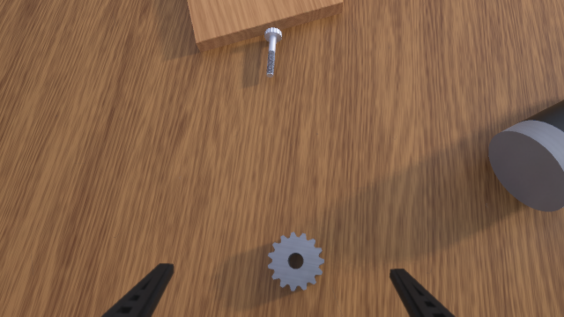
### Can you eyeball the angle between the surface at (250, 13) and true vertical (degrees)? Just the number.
90

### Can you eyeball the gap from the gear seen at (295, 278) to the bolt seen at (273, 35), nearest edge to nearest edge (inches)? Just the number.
4.9

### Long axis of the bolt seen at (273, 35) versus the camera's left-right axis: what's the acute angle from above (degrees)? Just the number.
87

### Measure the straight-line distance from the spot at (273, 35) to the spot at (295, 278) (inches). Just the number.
7.4

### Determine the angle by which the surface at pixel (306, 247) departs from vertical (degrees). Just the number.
90

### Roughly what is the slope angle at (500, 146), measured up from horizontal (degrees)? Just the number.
90

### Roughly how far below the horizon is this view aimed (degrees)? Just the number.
70

